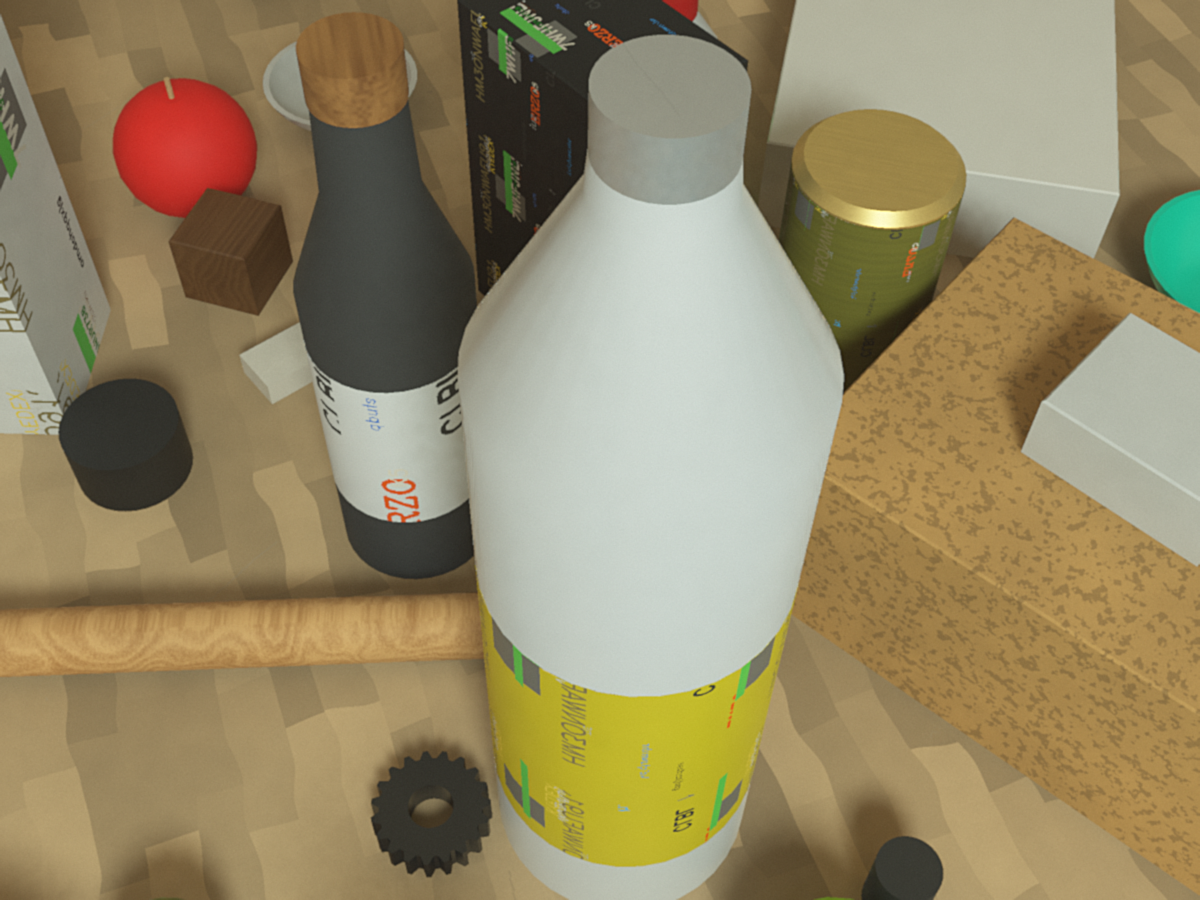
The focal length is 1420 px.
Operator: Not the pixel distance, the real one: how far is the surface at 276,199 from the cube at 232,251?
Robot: ~3.2 inches
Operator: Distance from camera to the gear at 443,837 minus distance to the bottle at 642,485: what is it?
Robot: ~7.5 inches
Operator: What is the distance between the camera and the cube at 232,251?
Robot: ~24.3 inches
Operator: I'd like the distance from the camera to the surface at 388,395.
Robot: ~18.5 inches
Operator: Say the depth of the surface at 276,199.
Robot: ~27.2 inches
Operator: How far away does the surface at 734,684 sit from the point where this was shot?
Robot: ~14.6 inches
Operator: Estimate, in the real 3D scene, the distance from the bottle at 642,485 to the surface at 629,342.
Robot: ~1.2 inches
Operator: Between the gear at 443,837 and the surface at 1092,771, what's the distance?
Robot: ~8.8 inches
